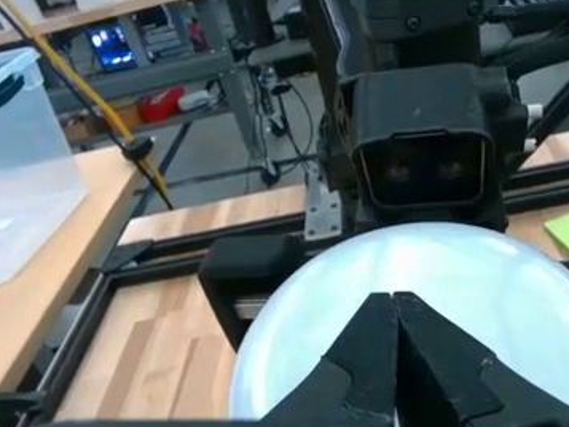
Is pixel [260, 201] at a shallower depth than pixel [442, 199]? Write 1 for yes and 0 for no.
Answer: 0
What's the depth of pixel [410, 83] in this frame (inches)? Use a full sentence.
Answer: Pixel [410, 83] appears at a camera distance of 7.9 inches.
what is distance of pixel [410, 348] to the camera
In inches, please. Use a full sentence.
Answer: The distance between the lens and pixel [410, 348] is 3.1 inches.
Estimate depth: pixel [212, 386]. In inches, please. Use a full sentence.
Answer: Pixel [212, 386] has a depth from the camera of 20.2 inches.
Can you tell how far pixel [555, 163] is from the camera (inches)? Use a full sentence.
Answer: The depth of pixel [555, 163] is 23.0 inches.
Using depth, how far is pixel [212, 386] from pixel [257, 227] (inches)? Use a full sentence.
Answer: A string stretched from pixel [212, 386] to pixel [257, 227] would measure 8.8 inches.
